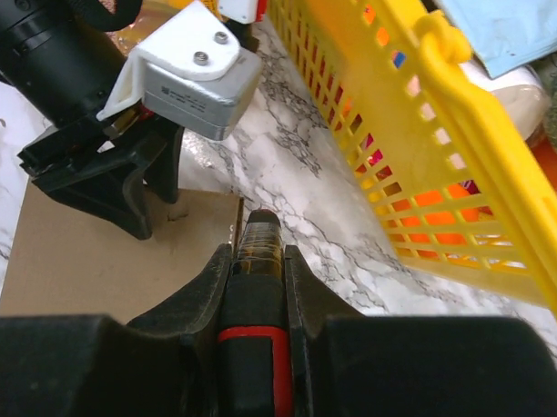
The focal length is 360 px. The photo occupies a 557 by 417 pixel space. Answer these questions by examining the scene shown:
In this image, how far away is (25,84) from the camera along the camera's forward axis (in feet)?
0.588

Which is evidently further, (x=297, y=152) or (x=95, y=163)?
(x=297, y=152)

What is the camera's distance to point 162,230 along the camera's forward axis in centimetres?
30.0

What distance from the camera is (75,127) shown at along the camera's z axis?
180 millimetres

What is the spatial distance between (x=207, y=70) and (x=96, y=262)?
0.218m

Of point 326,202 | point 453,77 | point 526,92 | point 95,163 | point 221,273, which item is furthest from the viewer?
point 326,202

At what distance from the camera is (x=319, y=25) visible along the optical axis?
0.269 metres

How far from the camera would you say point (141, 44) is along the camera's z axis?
13.7 centimetres

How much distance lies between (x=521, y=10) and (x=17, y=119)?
47.4 centimetres

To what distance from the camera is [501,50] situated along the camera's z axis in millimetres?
255

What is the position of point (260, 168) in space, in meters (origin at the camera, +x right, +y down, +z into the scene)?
(-0.019, -0.042, 0.379)

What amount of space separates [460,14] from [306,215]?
0.216 m

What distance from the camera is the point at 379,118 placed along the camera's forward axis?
0.250 meters

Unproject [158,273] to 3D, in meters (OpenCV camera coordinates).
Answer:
(-0.098, 0.054, 0.293)

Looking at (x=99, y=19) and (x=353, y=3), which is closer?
(x=99, y=19)

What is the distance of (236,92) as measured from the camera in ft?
0.475

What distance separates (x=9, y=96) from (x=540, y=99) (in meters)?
0.492

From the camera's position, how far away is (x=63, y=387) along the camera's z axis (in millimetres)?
38

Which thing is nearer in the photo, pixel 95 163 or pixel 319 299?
pixel 319 299

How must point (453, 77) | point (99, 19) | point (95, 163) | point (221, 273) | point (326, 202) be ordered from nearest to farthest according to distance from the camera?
point (221, 273), point (453, 77), point (99, 19), point (95, 163), point (326, 202)

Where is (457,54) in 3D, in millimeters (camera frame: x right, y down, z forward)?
(72, -62, 142)

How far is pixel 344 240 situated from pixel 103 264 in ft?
0.746

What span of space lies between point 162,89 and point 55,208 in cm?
21.0
